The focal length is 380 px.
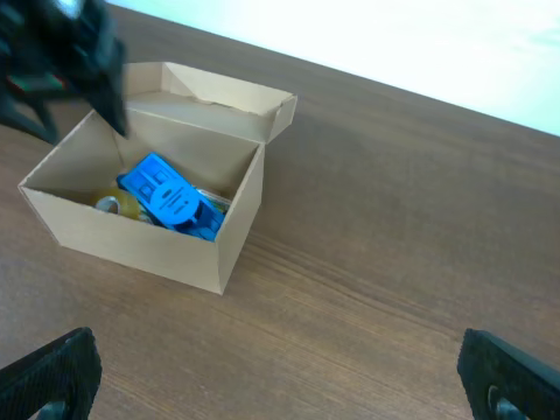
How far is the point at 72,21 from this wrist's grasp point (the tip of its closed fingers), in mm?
282

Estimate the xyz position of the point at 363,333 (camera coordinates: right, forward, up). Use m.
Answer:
(0.085, 0.385, -0.125)

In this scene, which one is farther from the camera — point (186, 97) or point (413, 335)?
point (186, 97)

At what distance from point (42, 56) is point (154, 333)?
0.255 metres

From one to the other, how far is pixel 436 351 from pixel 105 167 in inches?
16.54

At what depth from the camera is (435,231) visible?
473 mm

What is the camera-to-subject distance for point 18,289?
0.385 m

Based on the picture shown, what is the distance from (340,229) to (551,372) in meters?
0.394

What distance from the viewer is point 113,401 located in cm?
33.1

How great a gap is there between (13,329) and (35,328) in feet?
0.066

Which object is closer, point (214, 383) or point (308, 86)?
point (214, 383)

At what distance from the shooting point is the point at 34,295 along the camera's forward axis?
1.257ft

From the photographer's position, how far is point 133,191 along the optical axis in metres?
0.430

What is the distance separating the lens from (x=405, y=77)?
2.119ft

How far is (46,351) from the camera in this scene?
77mm

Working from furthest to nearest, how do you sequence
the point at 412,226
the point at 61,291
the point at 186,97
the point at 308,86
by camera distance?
the point at 308,86 → the point at 186,97 → the point at 412,226 → the point at 61,291

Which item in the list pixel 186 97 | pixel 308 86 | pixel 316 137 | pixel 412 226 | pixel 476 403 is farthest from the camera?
pixel 308 86

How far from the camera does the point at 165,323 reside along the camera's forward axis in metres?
0.376

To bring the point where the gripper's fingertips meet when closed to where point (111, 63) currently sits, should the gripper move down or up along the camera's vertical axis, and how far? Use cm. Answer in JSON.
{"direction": "up", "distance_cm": 14.3}

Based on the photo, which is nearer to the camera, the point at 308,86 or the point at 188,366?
the point at 188,366

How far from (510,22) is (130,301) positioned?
619mm

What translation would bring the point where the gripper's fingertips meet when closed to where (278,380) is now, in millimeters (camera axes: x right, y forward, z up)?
(-2, 257, -124)

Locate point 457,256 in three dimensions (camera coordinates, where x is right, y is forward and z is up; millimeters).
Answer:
(214, 452, -55)

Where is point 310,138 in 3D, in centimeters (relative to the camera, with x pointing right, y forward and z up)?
(4.6, 56.0, 10.6)

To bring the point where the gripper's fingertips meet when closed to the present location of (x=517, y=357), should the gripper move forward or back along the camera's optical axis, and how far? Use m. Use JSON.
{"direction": "back", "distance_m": 0.020}

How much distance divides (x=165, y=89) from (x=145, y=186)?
17.5cm

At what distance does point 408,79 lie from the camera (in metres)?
0.647
